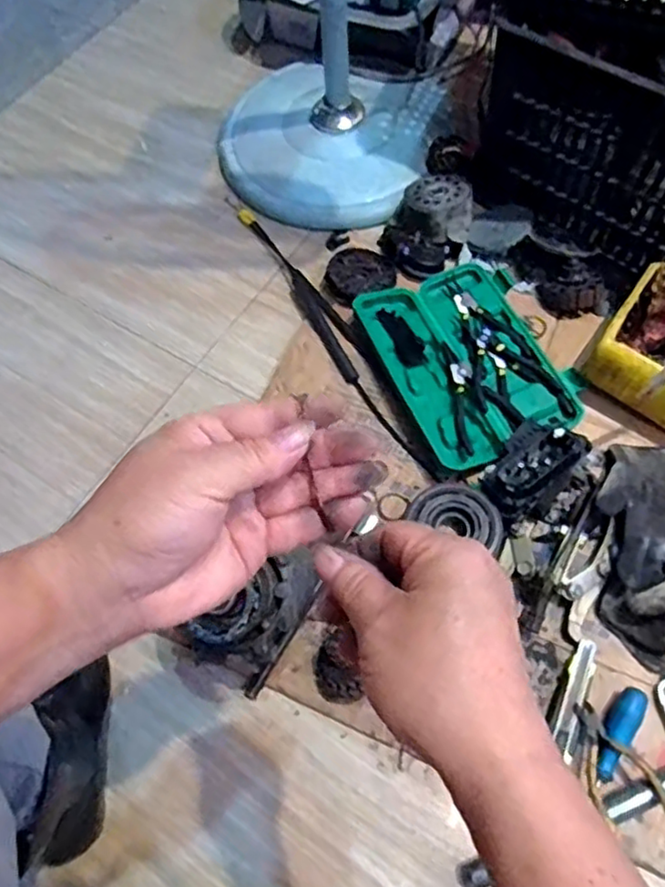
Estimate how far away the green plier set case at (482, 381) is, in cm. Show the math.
Endpoints: (396, 287), (494, 461)
Actual size ≈ 26.9 cm
Size in the image = √((494 − 396)² + (461 − 287)²) = 200 px
Focal length ≈ 670 px
Distance from the camera = focal length × actual size ÷ size in the image = 670 × 26.9 ÷ 200 = 90.1 cm
